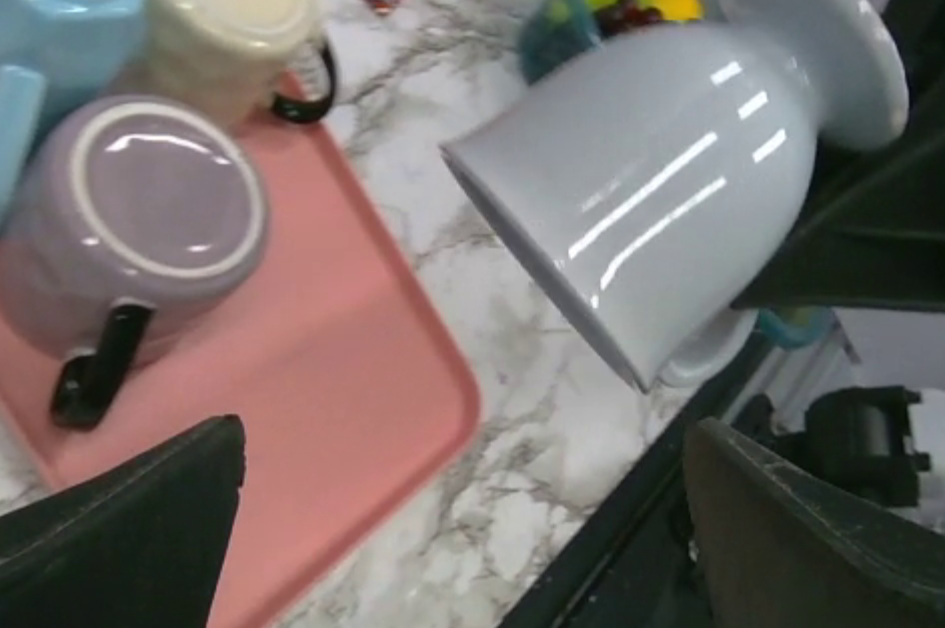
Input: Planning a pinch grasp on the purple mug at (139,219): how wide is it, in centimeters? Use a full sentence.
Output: Measured across, the purple mug at (139,219) comes to 7.7 cm.
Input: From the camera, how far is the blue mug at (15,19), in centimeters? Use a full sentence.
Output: From where the picture was taken, the blue mug at (15,19) is about 24.8 cm away.
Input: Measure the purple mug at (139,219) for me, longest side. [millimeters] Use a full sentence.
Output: The span of the purple mug at (139,219) along its longest direction is 113 mm.
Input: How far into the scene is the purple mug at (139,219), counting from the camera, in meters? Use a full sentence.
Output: Along the camera's viewing axis, the purple mug at (139,219) is 0.274 m out.
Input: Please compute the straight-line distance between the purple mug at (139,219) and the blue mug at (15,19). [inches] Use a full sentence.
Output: As the crow flies, the purple mug at (139,219) to the blue mug at (15,19) is 2.8 in.
